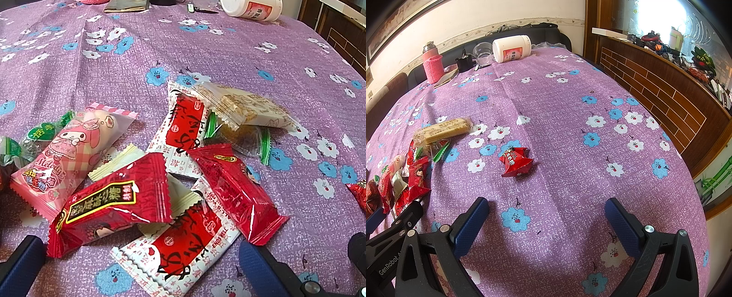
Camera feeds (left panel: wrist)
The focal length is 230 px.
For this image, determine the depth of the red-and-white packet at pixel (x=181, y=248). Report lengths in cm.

Approximately 9.8 cm

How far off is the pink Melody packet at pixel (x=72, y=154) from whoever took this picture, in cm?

Approximately 11.5 cm

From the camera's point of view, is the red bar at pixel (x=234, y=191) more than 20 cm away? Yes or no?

No

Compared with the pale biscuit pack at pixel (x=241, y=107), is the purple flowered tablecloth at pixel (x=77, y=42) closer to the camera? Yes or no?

No

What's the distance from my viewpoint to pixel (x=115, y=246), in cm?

Approximately 9.8 cm

